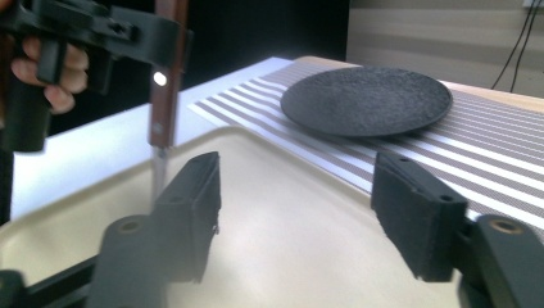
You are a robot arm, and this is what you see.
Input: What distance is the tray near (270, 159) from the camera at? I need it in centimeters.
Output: About 30.1 centimeters
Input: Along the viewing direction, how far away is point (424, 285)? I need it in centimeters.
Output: About 17.1 centimeters
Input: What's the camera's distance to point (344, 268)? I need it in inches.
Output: About 7.4 inches
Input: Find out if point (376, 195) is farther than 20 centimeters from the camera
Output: No
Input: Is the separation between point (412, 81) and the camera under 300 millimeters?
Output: No
